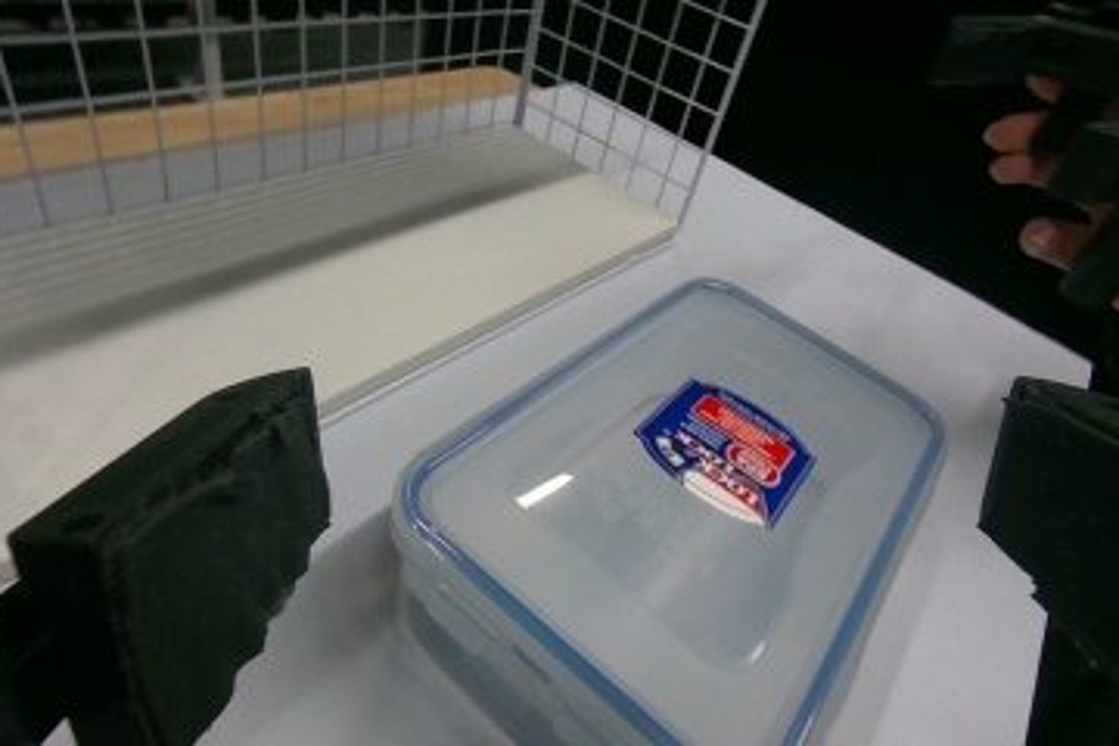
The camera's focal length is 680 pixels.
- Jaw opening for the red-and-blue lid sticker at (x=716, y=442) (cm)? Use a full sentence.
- The true width of the red-and-blue lid sticker at (x=716, y=442) is 5.1 centimeters.
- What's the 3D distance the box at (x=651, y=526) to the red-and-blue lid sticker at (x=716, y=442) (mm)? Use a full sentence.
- The box at (x=651, y=526) and the red-and-blue lid sticker at (x=716, y=442) sit about 45 millimeters from each other.
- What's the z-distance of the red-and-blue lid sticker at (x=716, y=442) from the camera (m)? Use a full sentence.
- The camera sees the red-and-blue lid sticker at (x=716, y=442) at a depth of 0.225 meters.
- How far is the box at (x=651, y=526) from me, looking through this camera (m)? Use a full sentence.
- The distance from the camera to the box at (x=651, y=526) is 0.194 meters.
